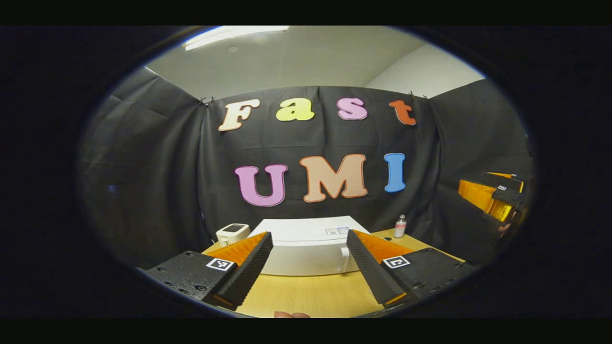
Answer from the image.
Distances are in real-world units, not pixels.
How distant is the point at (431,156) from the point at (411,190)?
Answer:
276 millimetres
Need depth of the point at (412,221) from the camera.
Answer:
716 millimetres
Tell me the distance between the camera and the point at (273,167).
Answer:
778 millimetres
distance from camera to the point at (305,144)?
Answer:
783 millimetres
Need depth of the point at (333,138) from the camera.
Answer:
781 millimetres
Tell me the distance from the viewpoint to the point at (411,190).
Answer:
717 millimetres
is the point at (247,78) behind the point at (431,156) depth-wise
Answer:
Yep
